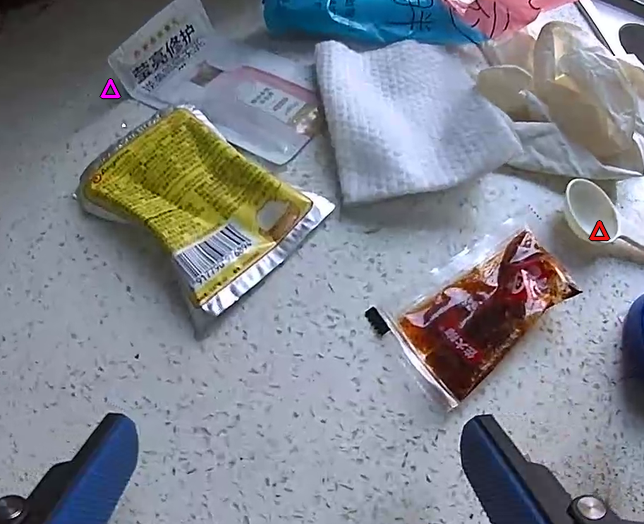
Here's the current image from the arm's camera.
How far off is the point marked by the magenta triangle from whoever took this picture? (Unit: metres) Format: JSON {"result_m": 0.202}
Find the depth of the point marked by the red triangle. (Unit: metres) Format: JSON {"result_m": 0.154}
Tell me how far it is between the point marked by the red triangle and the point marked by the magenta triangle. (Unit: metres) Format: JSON {"result_m": 0.251}
